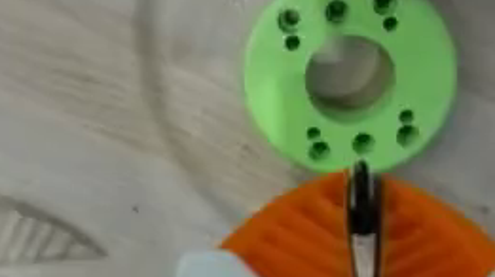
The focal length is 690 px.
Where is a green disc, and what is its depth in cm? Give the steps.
Position in the image: (349, 2)
Endpoints: (245, 70), (456, 70)
Apparent size = 456 - 245 = 211 px
Actual size ~ 8.6 cm
Distance = focal length * actual size / apparent size = 690 * 8.6 / 211 = 28.1 cm
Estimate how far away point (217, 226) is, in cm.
33.0
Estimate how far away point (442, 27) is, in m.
0.28
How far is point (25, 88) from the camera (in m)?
0.30
